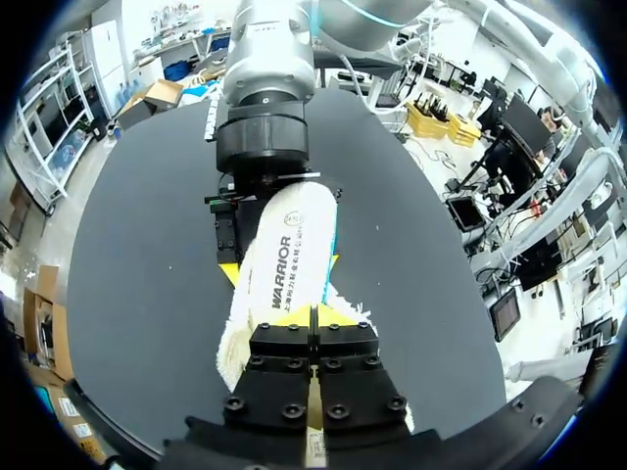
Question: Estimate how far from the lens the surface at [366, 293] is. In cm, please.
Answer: Looks like 22.1 centimetres.

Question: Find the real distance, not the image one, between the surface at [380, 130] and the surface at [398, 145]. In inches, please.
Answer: Roughly 2.1 inches in a straight line.

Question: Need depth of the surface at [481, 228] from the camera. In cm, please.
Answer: I'd say 86.4 centimetres.

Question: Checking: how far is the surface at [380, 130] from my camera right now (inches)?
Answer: Its depth is about 15.3 inches.

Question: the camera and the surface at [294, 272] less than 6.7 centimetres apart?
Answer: no

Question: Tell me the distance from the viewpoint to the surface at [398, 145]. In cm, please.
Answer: That's 36.9 centimetres.

